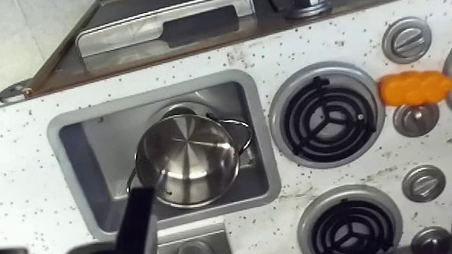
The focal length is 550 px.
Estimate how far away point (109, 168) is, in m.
0.73
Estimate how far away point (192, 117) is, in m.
0.68
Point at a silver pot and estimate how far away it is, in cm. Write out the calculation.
Location: (187, 154)
Opposite edges: (137, 145), (237, 172)
Size in the image = sqrt((237 - 137)^2 + (172 - 145)^2) = 104 px
Real size: about 13.3 cm
Distance = focal length * real size / size in the image = 550 * 13.3 / 104 = 70.3 cm
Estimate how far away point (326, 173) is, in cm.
69.8
